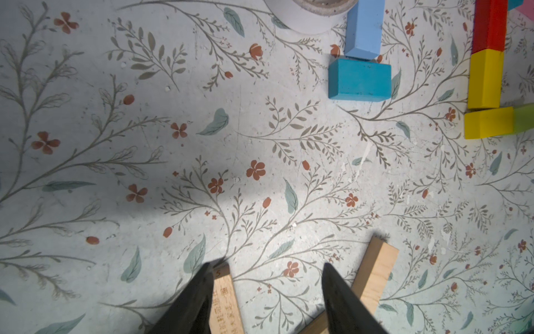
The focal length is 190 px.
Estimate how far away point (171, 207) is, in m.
0.146
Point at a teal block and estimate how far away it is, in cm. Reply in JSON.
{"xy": [358, 80], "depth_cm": 16.7}
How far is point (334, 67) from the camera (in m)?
0.166
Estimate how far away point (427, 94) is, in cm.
20.8
